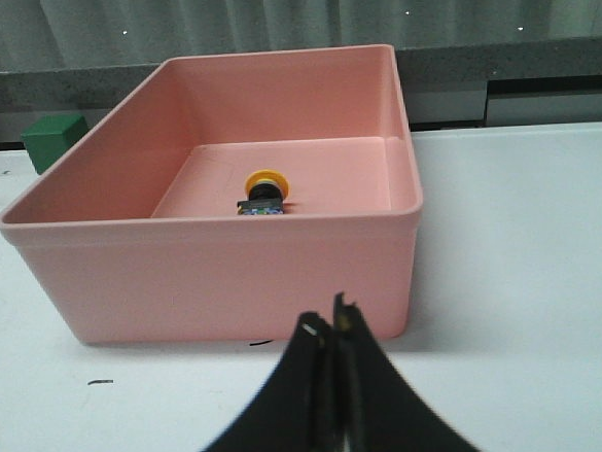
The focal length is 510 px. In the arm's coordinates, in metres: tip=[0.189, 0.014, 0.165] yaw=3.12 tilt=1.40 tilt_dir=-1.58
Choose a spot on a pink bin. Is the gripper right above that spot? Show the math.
Pink bin: at (223, 275)
Where the gripper would land: below the image
Gap right in the image ≈ -0.070 m
Gap up in the image ≈ 0.151 m
Image right, in the arm's axes = (cos(yaw), sin(yaw)) = (cos(3.12), sin(3.12)) = (-1.000, 0.022)
Image up, in the arm's axes = (-sin(yaw), cos(yaw)) = (-0.022, -1.000)
Move = gap right * image right + gap up * image up = -0.070 * (-1.000, 0.022) + 0.151 * (-0.022, -1.000) = (0.067, -0.153) m
Goal = tip + move = (0.189, 0.014) + (0.067, -0.153) = (0.256, -0.139) m
Distance to move = sqrt(0.067^2 + (-0.153)^2) = 0.167 m
Lined up (within 0.02 m)? 0.167 >= 0.02, so no
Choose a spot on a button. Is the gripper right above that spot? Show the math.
Button: at (267, 189)
Where the gripper would land: below the image
Gap right in the image ≈ -0.061 m
Gap up in the image ≈ 0.291 m
Image right, in the arm's axes = (cos(yaw), sin(yaw)) = (cos(3.12), sin(3.12)) = (-1.000, 0.022)
Image up, in the arm's axes = (-sin(yaw), cos(yaw)) = (-0.022, -1.000)
Move = gap right * image right + gap up * image up = -0.061 * (-1.000, 0.022) + 0.291 * (-0.022, -1.000) = (0.055, -0.292) m
Goal = tip + move = (0.189, 0.014) + (0.055, -0.292) = (0.244, -0.278) m
Distance to move = sqrt(0.055^2 + (-0.292)^2) = 0.297 m
Lined up (within 0.02 m)? 0.297 >= 0.02, so no
